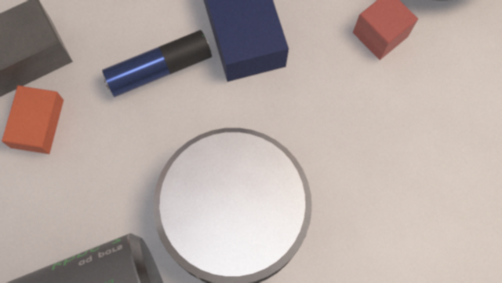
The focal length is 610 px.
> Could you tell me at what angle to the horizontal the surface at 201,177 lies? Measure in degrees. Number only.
0
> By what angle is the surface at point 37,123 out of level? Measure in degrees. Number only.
0
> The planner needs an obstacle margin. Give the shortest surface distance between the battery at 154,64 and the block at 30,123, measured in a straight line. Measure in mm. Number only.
27
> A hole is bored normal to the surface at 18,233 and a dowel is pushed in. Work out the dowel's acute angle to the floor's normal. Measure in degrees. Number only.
0
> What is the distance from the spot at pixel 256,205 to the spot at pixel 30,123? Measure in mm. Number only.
142
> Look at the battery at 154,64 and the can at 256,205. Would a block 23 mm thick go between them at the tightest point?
yes
